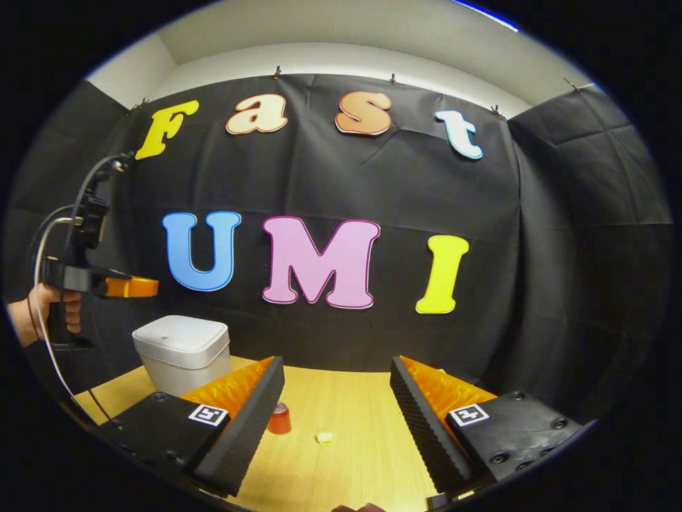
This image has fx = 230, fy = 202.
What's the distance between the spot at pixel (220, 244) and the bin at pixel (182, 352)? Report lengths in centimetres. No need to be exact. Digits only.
44
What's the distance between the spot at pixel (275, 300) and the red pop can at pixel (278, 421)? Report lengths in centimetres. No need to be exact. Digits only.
43
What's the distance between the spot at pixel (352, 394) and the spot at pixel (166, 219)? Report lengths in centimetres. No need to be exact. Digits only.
97
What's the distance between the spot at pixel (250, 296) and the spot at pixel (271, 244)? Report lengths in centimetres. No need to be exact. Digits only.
21
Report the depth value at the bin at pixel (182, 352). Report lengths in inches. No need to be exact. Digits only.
13
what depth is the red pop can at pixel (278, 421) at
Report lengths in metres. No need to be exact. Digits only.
0.36
